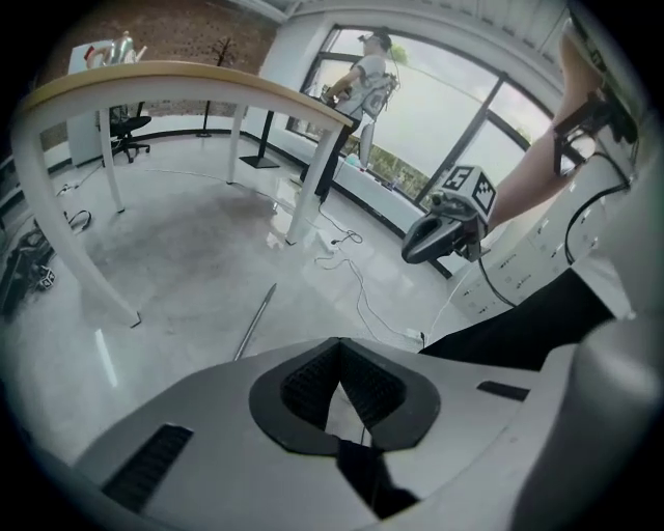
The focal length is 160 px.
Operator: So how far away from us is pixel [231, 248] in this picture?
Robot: About 29.2in.
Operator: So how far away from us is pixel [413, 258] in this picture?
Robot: About 8.8in.
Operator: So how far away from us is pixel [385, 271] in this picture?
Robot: About 48.0in.
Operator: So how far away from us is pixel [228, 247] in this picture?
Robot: About 29.0in.
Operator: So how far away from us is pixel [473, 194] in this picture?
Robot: About 6.3in.
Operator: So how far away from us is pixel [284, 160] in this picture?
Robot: About 83.4in.
